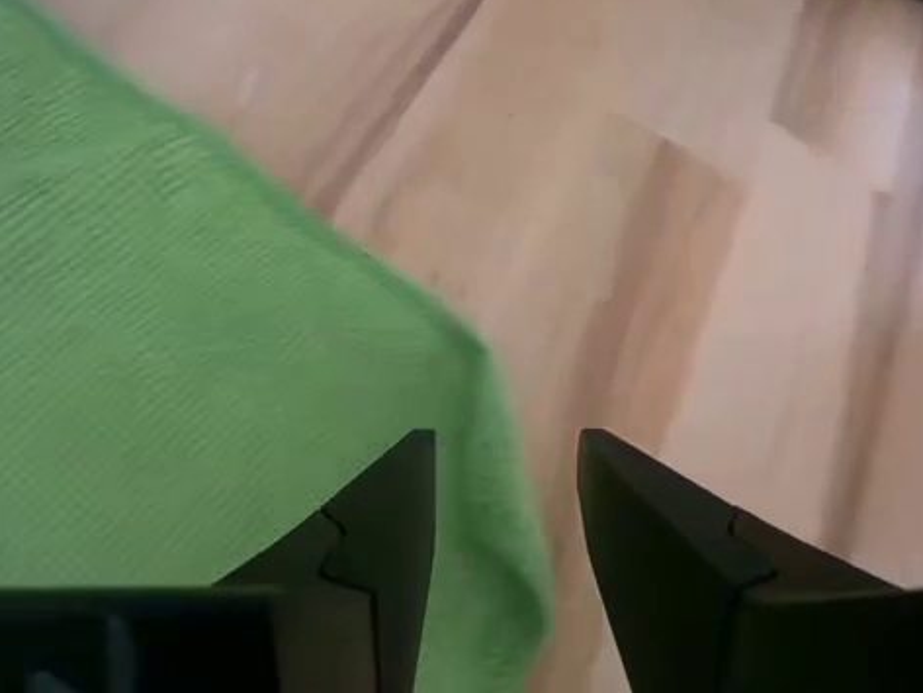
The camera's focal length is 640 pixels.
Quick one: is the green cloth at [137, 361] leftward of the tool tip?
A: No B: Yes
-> B
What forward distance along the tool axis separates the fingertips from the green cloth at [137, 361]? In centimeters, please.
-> 2.2 cm
